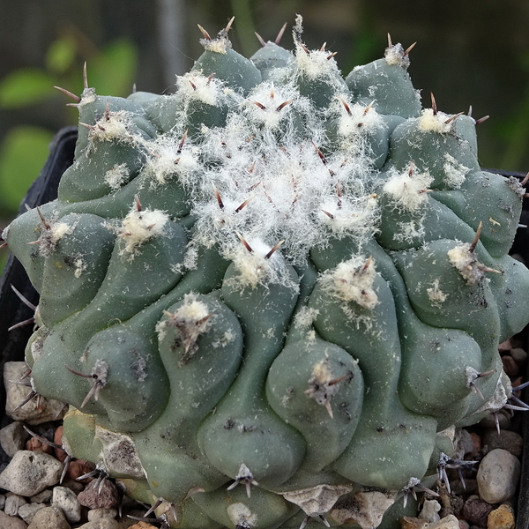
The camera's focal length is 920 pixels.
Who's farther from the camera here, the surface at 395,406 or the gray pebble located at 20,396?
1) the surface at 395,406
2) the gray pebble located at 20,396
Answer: 2
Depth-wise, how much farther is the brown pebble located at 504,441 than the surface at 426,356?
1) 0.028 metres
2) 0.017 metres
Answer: 1
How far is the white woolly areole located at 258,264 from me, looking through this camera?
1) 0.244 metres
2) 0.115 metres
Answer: 2
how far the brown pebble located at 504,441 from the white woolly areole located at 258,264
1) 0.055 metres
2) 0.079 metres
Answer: 1
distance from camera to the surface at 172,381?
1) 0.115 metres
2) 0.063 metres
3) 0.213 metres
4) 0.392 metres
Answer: 1
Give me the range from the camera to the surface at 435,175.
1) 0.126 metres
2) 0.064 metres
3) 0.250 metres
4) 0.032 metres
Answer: 1
